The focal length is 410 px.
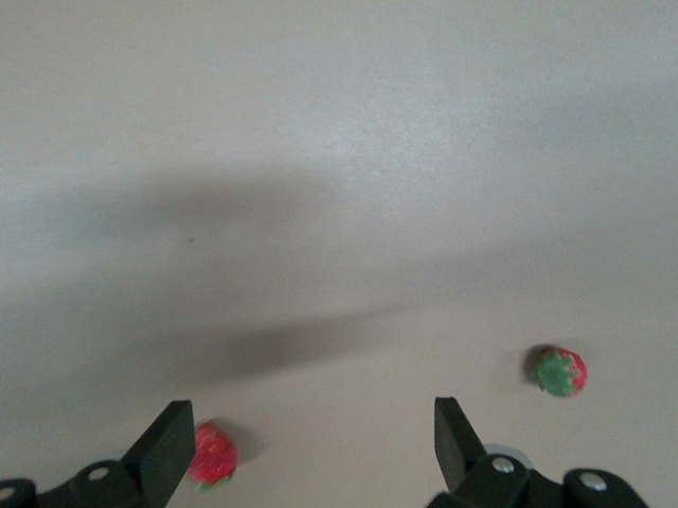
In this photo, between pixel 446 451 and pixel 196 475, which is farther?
pixel 196 475

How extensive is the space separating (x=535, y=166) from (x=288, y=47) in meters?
0.164

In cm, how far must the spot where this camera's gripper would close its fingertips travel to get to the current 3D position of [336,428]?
12.7

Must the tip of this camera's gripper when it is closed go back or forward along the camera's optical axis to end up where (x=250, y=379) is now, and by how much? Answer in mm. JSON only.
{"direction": "forward", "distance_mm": 99}

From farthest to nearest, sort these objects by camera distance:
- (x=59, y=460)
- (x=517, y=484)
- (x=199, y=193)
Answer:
(x=59, y=460) → (x=199, y=193) → (x=517, y=484)

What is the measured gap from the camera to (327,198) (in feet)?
0.800

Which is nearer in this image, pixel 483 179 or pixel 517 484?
pixel 517 484

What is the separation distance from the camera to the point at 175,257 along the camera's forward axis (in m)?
0.242

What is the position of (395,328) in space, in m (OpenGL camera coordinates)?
(0.035, -0.047, -0.267)

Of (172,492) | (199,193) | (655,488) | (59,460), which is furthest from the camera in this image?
(655,488)

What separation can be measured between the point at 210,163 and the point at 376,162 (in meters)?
0.096

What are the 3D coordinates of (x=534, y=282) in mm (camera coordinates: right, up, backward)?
(128, -17, -270)

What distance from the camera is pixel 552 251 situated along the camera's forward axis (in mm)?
267

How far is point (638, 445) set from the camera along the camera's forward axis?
30.8cm

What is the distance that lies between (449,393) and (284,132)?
0.663 ft

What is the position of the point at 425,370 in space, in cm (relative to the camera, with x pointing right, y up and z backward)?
(5.6, -7.8, -27.5)

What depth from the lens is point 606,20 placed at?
0.238 metres

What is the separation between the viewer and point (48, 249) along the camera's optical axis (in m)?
0.233

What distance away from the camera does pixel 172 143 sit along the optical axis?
0.228 meters

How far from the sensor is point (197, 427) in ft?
0.872

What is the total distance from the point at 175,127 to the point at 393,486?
0.278 metres

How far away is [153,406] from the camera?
0.853 feet

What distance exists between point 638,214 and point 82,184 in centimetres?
34.3

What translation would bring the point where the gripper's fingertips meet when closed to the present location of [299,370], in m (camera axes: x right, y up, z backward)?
(-0.017, -0.015, -0.102)

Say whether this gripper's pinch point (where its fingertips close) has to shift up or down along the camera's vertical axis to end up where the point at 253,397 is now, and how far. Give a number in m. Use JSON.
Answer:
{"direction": "down", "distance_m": 0.033}

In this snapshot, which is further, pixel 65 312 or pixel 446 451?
pixel 65 312

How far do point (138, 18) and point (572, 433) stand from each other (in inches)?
15.24
